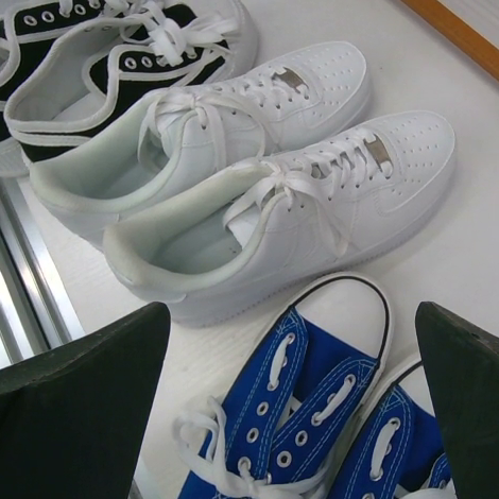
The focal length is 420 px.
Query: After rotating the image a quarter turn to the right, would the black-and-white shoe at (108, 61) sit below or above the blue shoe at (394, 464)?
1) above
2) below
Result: 1
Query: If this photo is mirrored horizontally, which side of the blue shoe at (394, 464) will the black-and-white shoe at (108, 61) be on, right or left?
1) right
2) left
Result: 1
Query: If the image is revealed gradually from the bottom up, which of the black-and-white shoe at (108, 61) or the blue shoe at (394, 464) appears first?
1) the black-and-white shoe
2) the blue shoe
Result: 2
